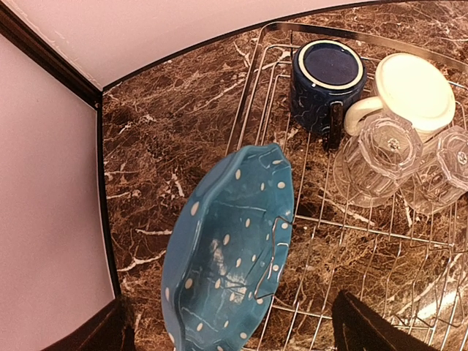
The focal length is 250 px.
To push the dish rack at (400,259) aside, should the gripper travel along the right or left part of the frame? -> right
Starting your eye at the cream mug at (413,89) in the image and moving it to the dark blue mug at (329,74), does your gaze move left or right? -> left
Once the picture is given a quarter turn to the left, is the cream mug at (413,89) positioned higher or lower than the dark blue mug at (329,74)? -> higher
